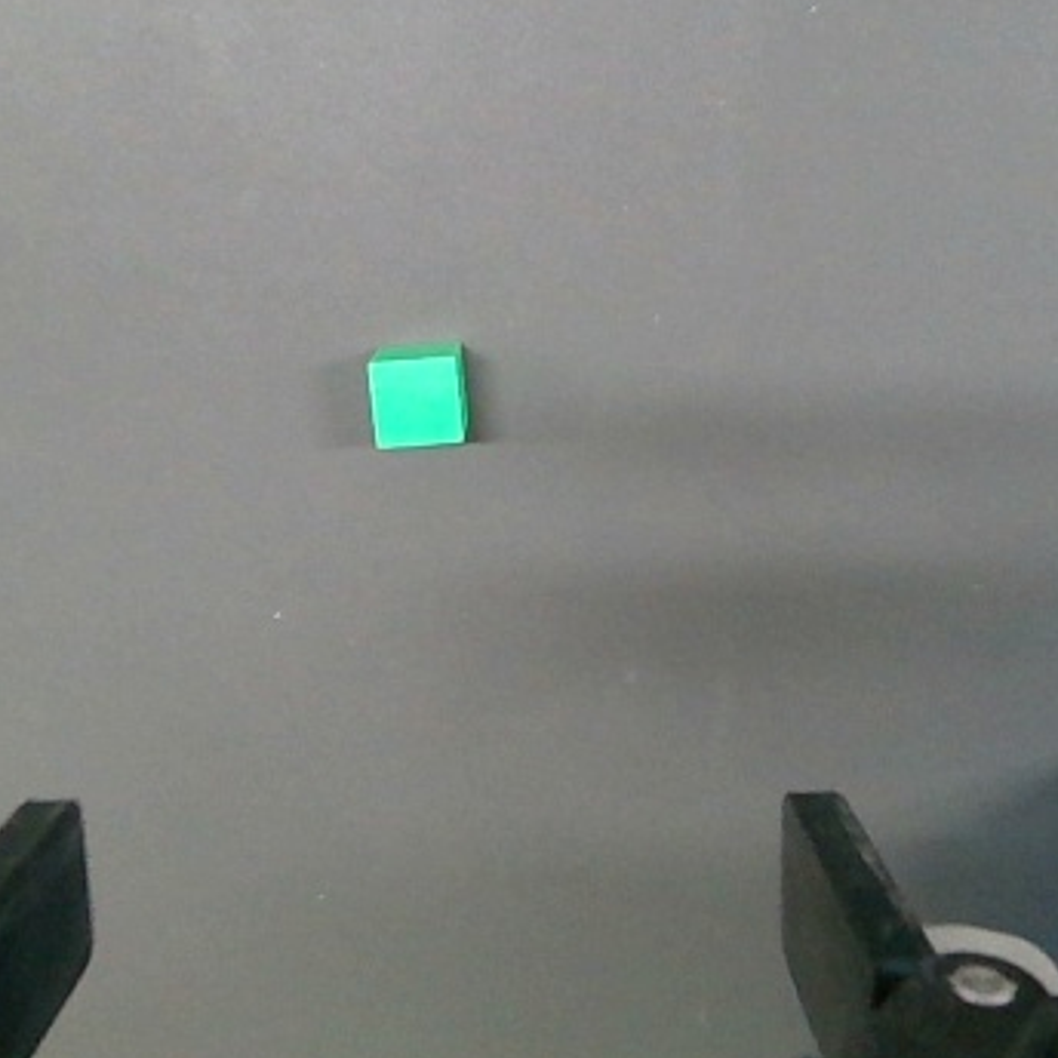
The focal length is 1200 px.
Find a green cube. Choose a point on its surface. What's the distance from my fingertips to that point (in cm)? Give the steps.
Where the fingertips would meet: pixel (439, 876), depth ≈ 16.4 cm
Green cube: pixel (419, 404), depth ≈ 47.3 cm
Ahead = object depth - fingertip depth = 47.3 - 16.4 = 30.9 cm
Right of the fingertips ≈ -2.7 cm
Down from the fingertips ≈ -7.1 cm
Distance = sqrt(ahead^2 + right^2 + down^2) = sqrt(30.9^2 + (-2.7)^2 + (-7.1)^2) = 31.8 cm
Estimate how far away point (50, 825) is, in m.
0.141
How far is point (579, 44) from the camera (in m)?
0.470
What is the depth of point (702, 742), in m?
0.540
